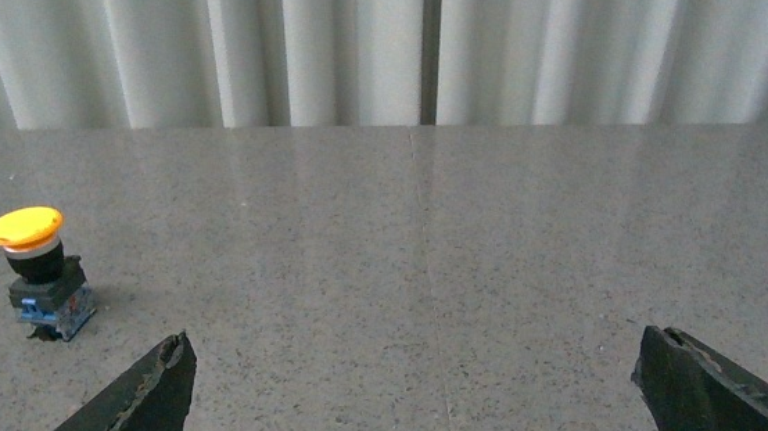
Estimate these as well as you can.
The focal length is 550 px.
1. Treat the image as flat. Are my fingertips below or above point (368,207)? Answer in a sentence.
The fingertips appear below point (368,207) in the image.
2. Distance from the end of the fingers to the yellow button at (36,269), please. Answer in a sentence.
It measures 29.0cm.
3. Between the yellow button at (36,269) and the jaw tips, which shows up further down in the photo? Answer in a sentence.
The jaw tips are further down in the photo.
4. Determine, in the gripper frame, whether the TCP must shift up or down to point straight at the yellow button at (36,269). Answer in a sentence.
Move down.
